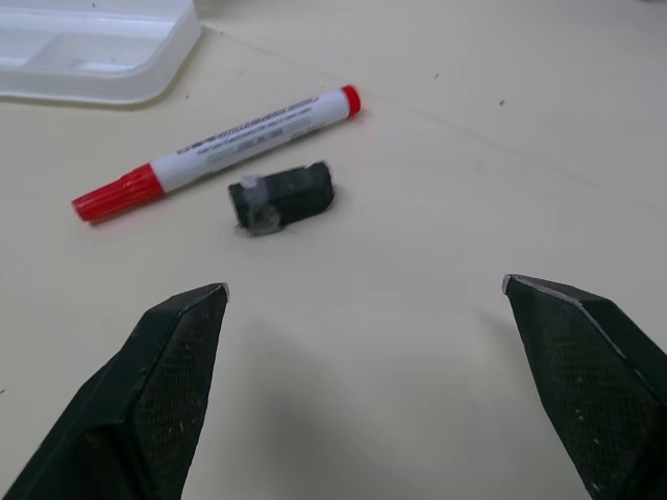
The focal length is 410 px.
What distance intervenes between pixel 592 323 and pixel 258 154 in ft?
0.466

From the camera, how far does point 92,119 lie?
191 millimetres

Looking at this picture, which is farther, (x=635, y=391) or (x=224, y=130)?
(x=224, y=130)

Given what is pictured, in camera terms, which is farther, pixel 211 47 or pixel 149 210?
pixel 211 47

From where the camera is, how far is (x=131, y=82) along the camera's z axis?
192mm

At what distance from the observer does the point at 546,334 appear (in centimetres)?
8.4

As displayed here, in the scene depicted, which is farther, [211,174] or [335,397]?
[211,174]

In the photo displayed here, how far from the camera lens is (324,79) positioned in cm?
21.3

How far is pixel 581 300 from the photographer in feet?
0.245

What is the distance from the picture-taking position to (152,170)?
15.4 cm

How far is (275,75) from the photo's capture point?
21.5 centimetres

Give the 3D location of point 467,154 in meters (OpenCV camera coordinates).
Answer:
(0.060, -0.041, 0.178)

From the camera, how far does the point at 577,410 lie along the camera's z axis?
0.239 ft

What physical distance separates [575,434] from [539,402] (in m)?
0.016

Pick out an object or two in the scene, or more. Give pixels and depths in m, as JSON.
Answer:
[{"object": "marker", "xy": [220, 153], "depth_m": 0.162}, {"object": "small dark grey cap", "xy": [283, 197], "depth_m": 0.145}]

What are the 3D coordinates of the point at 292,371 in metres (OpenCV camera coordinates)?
(-0.009, 0.032, 0.108)

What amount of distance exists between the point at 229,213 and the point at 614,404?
0.132 m

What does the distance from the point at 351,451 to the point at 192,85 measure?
0.618ft
